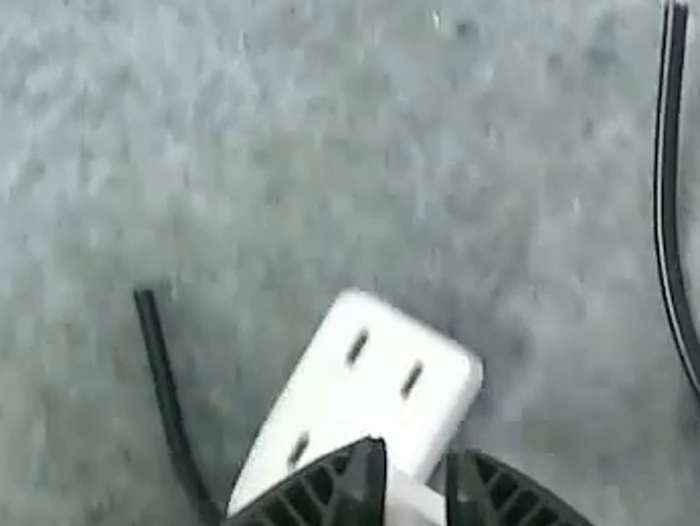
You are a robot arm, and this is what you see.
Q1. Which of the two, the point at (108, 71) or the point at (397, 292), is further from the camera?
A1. the point at (108, 71)

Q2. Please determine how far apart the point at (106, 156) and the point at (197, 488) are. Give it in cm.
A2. 7.8 cm

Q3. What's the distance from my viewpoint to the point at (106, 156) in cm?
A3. 21.8 cm

